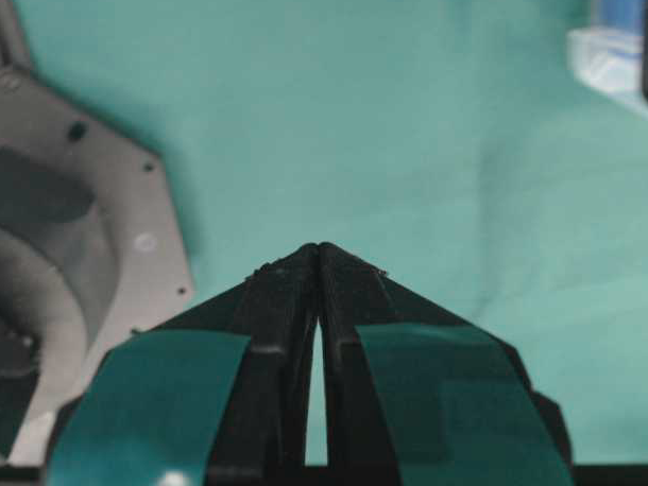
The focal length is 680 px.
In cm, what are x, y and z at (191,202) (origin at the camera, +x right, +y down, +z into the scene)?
(-7.6, -2.4, 38.8)

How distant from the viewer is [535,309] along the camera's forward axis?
0.11 m

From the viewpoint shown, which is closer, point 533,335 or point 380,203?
point 533,335

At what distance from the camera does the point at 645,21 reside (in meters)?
0.28

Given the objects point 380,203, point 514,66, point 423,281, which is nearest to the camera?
point 514,66

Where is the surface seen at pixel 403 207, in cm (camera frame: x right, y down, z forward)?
(4.8, -2.1, 40.8)

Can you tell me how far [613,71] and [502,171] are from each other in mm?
85

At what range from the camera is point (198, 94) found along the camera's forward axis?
1.183 feet

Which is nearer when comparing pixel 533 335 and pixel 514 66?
pixel 533 335

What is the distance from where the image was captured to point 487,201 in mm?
413

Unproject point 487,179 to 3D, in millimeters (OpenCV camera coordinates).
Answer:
(97, -38, 407)

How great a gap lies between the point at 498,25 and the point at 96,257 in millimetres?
259

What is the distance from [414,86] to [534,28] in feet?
0.23

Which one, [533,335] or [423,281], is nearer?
[533,335]

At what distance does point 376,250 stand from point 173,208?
127mm

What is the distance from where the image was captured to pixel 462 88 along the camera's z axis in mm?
379

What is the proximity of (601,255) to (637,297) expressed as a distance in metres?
0.05

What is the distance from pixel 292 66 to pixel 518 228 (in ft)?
0.57

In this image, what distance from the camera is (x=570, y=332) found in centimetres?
10.3

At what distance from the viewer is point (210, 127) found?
1.214 ft

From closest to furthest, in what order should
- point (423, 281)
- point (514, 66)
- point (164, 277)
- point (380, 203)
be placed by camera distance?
1. point (164, 277)
2. point (514, 66)
3. point (380, 203)
4. point (423, 281)

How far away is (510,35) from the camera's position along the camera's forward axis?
369 millimetres

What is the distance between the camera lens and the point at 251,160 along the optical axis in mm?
382
